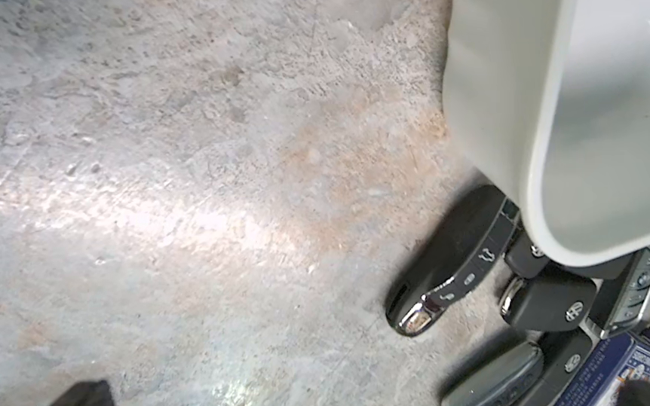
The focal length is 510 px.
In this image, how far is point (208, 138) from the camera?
6.70 inches

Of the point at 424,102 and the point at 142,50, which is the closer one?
the point at 142,50

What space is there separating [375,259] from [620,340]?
9.10 inches

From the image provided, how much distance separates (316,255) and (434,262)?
57 mm

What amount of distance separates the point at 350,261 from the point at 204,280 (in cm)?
6.2

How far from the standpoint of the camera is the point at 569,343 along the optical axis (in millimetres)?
315

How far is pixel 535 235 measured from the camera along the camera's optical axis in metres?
0.162

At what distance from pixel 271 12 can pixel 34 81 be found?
2.71 inches

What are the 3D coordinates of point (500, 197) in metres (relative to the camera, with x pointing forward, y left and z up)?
(0.227, -0.079, 0.003)

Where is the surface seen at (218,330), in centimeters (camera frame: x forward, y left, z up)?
(21.3, 4.1, -4.5)

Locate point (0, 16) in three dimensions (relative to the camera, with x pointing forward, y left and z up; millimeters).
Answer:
(131, 83, 45)

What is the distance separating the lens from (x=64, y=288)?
17.7cm

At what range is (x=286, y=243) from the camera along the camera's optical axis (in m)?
0.206

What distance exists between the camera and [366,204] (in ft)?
0.700

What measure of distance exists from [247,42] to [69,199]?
0.230ft

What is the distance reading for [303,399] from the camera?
0.840ft

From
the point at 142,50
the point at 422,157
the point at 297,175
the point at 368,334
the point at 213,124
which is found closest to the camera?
the point at 142,50

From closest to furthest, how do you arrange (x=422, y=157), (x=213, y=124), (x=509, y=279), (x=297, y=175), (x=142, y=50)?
(x=142, y=50) → (x=213, y=124) → (x=297, y=175) → (x=422, y=157) → (x=509, y=279)

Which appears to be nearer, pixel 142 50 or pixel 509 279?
pixel 142 50

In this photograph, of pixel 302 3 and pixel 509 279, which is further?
pixel 509 279

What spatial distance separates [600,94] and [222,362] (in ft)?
0.681

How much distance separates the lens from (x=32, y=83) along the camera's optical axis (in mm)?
142

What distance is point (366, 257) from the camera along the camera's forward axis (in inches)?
9.00
